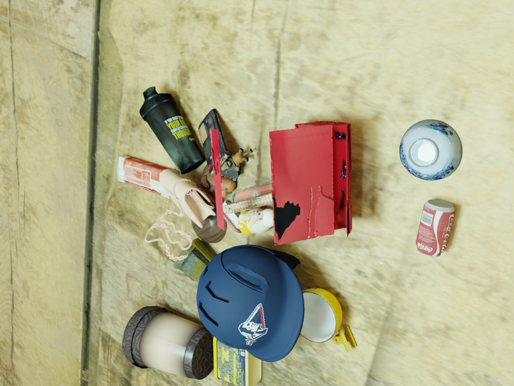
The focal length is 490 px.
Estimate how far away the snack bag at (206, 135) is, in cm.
117.1
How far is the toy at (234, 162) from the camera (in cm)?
115.3
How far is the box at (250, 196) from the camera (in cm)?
113.1
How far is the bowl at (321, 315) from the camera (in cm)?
108.2
